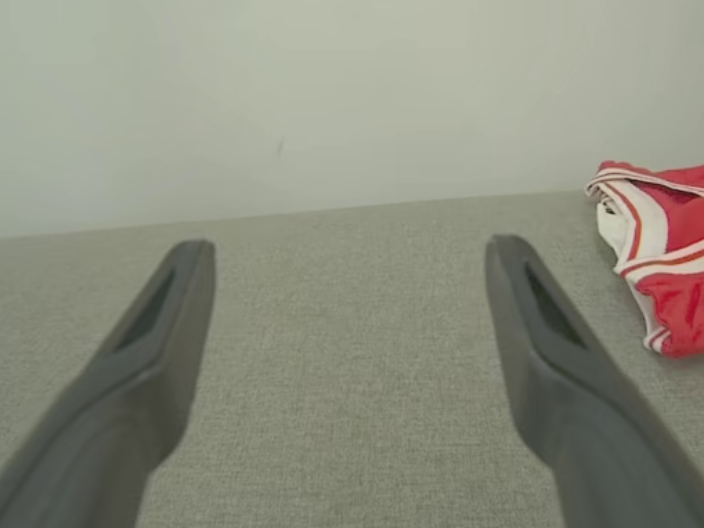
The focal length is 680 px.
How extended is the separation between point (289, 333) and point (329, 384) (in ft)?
0.169

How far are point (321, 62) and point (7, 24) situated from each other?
0.294 m

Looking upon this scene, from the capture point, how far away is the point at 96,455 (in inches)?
2.92

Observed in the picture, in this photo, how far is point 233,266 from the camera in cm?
44.8

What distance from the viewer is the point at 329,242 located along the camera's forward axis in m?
0.460

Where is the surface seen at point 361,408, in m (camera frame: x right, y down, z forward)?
(0.005, 0.065, 0.313)

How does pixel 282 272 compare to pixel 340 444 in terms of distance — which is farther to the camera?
pixel 282 272

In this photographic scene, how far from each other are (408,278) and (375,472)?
14.6 centimetres

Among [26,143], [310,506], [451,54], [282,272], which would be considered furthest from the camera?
[26,143]

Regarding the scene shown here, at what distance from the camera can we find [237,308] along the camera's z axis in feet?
1.306

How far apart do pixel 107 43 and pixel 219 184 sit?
16.5cm

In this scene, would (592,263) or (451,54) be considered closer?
(592,263)

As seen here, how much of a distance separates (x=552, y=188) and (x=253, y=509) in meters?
0.471

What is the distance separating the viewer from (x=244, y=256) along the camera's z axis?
46.2 cm

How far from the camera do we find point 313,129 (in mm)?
645

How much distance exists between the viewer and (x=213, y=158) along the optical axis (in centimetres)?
67.1

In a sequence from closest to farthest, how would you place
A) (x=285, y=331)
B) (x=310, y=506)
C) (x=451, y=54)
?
(x=310, y=506) < (x=285, y=331) < (x=451, y=54)

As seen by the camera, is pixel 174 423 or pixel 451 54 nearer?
pixel 174 423

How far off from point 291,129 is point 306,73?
0.182 ft

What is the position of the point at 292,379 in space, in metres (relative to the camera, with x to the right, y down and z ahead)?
(-0.028, 0.056, 0.336)

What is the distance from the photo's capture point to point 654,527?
67 millimetres

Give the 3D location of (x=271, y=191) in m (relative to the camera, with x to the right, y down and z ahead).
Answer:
(-0.079, -0.074, 0.681)

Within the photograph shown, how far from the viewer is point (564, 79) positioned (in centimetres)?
60.0
